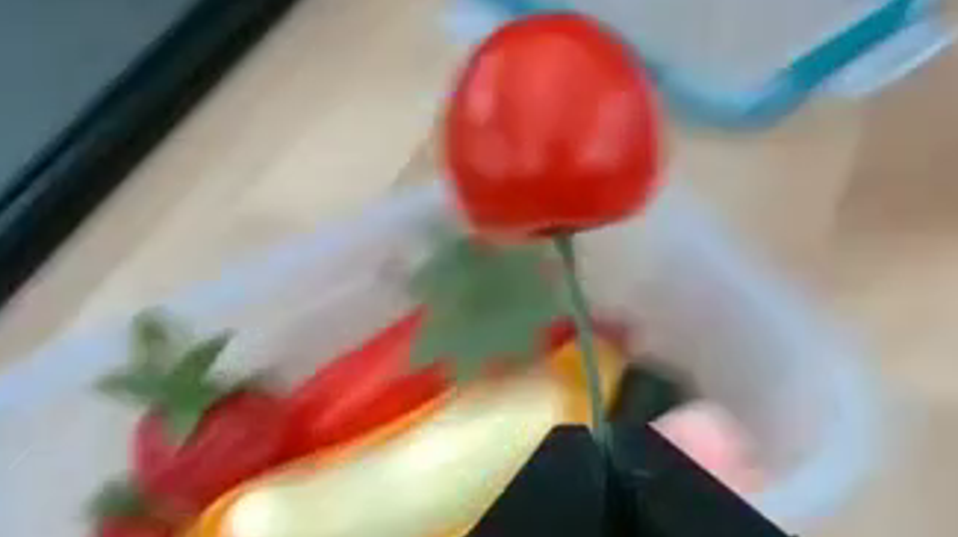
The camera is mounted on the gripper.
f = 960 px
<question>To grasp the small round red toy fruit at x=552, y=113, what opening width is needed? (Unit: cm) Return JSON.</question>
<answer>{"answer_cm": 2.2}</answer>
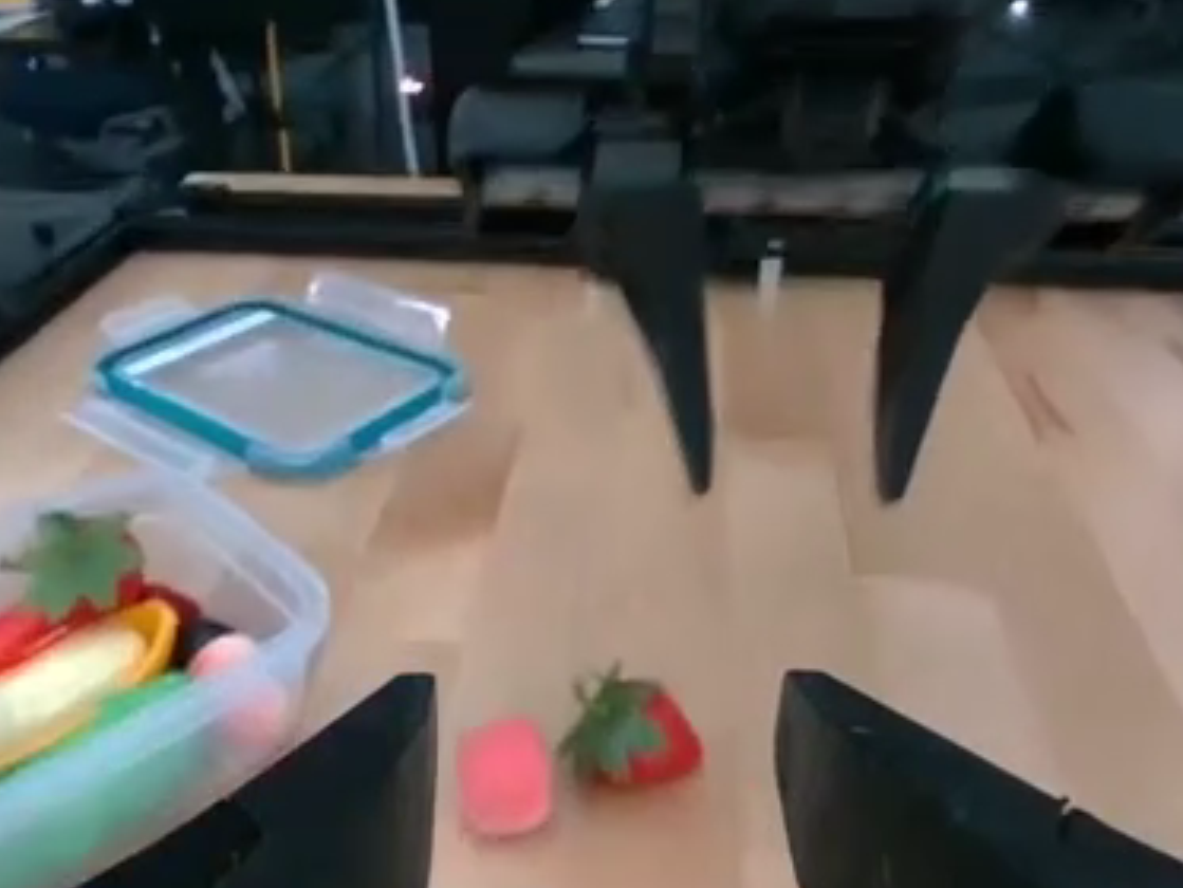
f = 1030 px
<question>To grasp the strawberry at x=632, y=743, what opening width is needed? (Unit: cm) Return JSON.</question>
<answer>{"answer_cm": 3.5}</answer>
